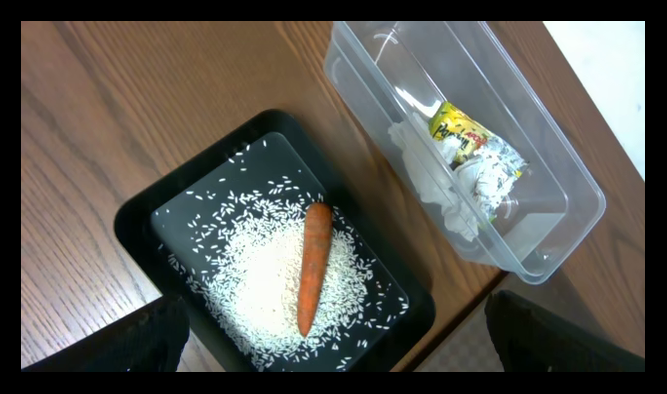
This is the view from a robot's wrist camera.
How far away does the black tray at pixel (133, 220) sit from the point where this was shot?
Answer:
Estimated at 29.2 centimeters.
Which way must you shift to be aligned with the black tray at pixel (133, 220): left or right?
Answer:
Left!
